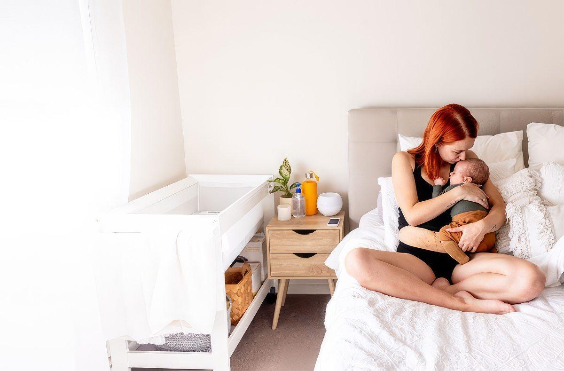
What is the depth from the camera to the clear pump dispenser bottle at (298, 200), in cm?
255.7
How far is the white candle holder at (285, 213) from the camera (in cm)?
249.2
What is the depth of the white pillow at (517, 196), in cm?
186.5
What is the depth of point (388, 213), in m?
2.072
